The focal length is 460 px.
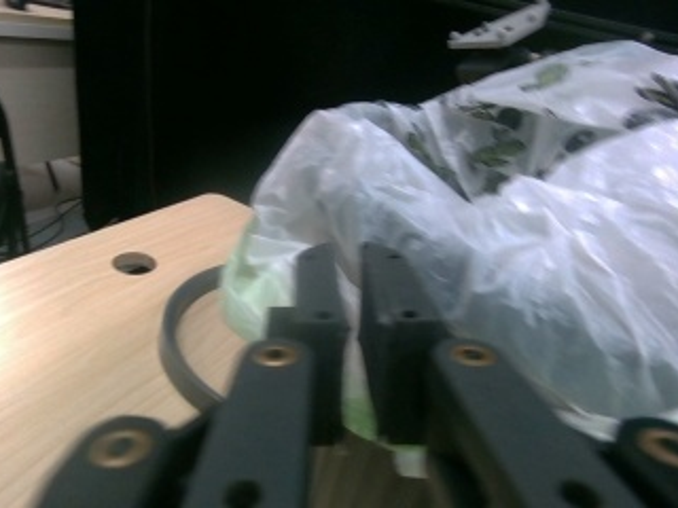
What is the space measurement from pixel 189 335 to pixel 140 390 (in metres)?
0.082

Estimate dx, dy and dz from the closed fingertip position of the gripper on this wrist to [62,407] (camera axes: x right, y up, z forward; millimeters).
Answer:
(-215, -112, 225)

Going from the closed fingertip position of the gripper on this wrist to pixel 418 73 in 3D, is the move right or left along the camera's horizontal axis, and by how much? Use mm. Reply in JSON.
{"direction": "right", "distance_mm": 199}

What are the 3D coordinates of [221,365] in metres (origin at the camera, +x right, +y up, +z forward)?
(-0.111, -0.104, 0.424)

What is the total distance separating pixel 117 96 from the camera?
1.376 metres

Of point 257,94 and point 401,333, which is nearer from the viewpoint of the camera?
point 401,333

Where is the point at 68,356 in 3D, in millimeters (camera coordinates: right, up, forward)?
(-236, -90, 382)

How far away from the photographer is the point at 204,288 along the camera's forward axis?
506 mm

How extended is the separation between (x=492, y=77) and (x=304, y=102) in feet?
3.713

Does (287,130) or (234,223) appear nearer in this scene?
(234,223)

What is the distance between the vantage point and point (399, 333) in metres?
0.080

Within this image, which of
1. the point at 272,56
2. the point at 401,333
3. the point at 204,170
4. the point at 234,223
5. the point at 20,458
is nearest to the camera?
the point at 401,333

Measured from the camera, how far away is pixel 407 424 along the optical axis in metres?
0.084

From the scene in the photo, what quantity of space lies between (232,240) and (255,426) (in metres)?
0.593

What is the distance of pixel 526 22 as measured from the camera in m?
0.312

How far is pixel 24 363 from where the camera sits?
0.362 m

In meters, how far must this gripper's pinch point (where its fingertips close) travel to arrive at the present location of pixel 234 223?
0.589

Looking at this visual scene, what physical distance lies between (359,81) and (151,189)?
85.6 cm

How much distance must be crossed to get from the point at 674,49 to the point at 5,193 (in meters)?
1.463

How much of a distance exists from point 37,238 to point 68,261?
1394 millimetres

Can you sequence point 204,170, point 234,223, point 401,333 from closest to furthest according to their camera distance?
point 401,333 → point 234,223 → point 204,170

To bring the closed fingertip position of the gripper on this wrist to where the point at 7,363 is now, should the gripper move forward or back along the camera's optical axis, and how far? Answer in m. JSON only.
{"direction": "forward", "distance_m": 0.244}

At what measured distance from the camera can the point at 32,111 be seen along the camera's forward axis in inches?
57.66

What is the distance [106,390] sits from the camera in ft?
1.190

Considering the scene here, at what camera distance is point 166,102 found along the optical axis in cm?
149.7

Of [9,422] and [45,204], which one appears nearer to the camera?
[9,422]

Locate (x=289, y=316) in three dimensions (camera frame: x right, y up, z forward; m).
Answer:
(-0.009, -0.012, 0.085)
